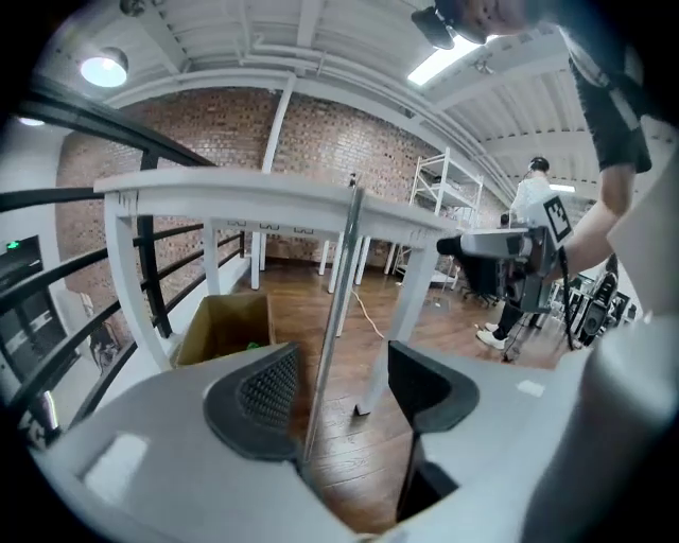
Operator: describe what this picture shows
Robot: A fisheye gripper view of a white table with a thin metal rod in front of it, in a brick-walled room with a wooden floor, with people and a second handheld device on the right.
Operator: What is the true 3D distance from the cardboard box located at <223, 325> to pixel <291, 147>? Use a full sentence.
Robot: The real-world distance between the cardboard box located at <223, 325> and pixel <291, 147> is approximately 6.5 ft.
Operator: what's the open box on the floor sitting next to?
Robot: the black railing
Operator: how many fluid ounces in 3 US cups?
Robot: 3 US cups is 24 US fluid ounces.
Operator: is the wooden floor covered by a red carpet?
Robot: No, the wooden floor is bare.
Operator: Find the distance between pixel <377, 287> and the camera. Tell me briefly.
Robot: Measured from the camera, pixel <377, 287> is 6.1 ft away.
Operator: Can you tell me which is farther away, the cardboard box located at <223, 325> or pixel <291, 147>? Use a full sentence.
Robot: Checking the cardboard box located at <223, 325> against pixel <291, 147>, the farther from the camera turns out to be pixel <291, 147>.
